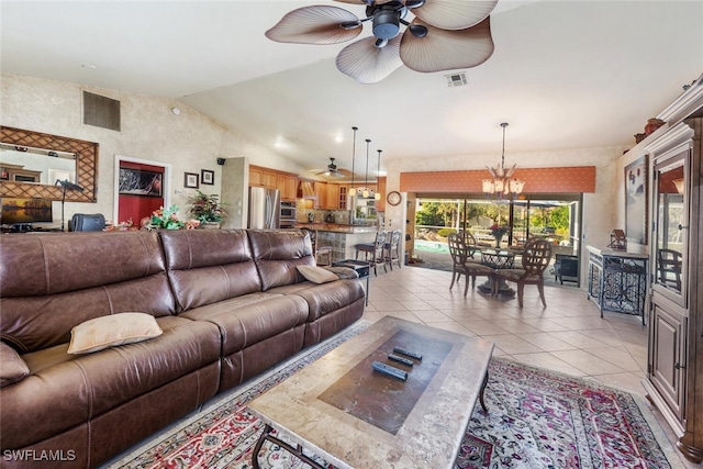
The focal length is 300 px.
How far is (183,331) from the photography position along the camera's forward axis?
1.73 metres

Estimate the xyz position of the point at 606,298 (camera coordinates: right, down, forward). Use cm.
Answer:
(330, 82, 390)

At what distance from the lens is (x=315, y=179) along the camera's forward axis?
964 cm

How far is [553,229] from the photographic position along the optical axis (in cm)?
713

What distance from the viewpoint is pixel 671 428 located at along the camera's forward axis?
66.7 inches

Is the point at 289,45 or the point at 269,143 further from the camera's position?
the point at 269,143

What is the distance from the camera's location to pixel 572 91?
3.85 metres

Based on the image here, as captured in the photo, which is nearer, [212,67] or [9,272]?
[9,272]

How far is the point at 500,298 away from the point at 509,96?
113 inches

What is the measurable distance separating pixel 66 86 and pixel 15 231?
2.22 metres

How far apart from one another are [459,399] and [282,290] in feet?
6.24

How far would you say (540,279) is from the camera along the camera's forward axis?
4.17 metres

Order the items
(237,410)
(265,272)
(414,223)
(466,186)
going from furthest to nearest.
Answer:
(414,223), (466,186), (265,272), (237,410)

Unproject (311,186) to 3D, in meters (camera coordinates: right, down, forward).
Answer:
(-1.25, -1.50, 9.38)

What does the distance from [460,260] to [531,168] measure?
2.56 meters

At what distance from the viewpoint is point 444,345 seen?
1.86 metres

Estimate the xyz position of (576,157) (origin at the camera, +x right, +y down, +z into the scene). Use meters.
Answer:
(4.04, -1.38, 5.43)

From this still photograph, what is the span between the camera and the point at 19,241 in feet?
5.37

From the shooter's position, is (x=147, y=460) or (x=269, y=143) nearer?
(x=147, y=460)

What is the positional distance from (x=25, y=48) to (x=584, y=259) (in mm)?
8415

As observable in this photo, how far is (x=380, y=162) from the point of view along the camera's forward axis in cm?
778

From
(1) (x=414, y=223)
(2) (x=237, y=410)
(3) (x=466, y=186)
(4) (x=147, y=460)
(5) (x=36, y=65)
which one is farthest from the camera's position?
(1) (x=414, y=223)

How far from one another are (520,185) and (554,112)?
1.10 m
